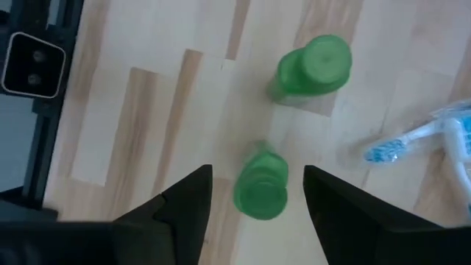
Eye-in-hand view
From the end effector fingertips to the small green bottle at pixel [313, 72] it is 51 millimetres.
